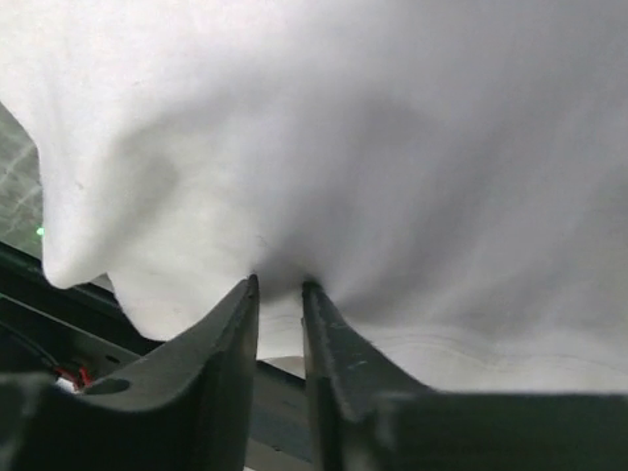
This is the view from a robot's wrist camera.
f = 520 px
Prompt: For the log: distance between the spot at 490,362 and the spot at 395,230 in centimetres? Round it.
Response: 6

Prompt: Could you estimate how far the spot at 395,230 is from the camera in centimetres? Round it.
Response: 12

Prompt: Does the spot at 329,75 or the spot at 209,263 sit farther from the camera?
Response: spot at 209,263

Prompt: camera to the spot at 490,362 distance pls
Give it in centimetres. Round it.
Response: 15

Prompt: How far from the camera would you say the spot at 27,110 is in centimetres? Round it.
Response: 12

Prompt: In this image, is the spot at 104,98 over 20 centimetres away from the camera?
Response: no

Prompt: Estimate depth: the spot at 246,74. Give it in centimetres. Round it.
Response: 10

